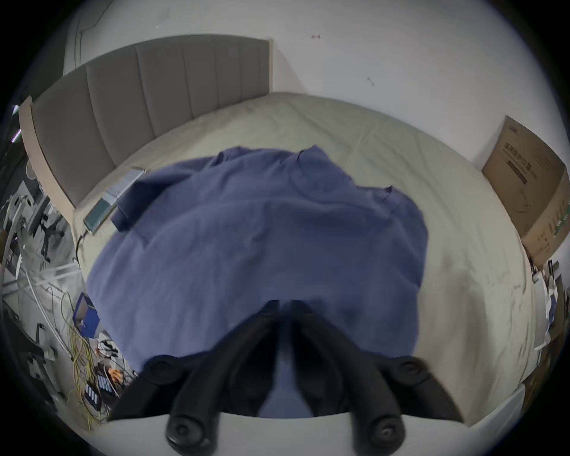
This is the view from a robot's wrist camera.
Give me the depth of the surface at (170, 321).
About 4.2 inches.
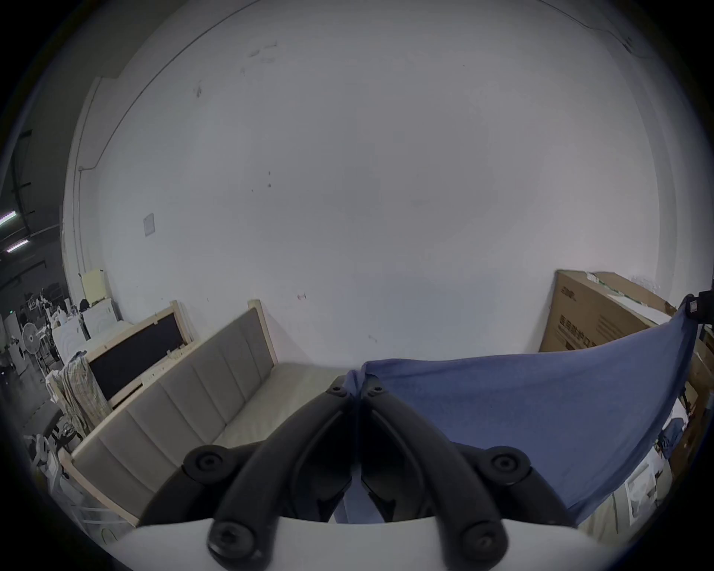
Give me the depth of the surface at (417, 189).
About 29.9 inches.
